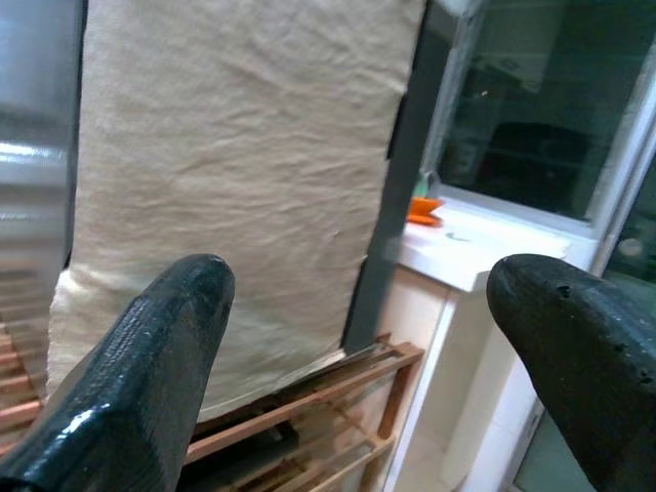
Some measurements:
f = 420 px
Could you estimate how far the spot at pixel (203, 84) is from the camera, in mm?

about 289 millimeters

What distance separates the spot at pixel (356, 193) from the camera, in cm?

about 44.1 centimeters

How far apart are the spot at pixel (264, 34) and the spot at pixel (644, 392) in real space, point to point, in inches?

about 12.6 inches

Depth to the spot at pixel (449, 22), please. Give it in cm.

about 48.1 centimeters

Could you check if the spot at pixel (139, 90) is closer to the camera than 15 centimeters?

nope

